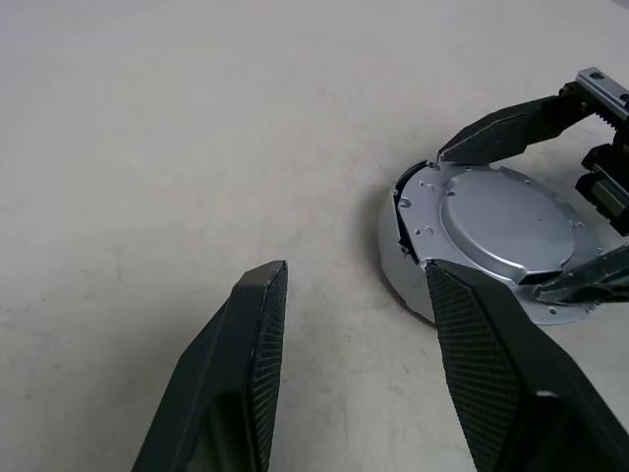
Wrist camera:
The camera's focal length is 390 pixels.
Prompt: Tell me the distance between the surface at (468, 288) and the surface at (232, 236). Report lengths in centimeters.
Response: 11.9 cm

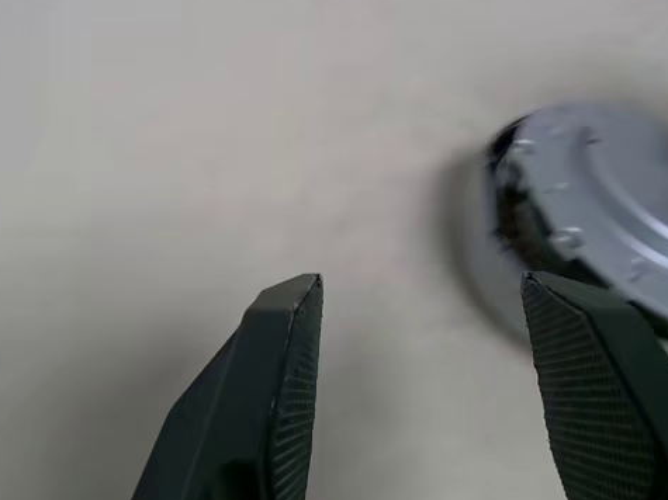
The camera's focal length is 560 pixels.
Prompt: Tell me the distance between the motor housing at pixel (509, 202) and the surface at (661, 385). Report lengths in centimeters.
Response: 10.2 cm

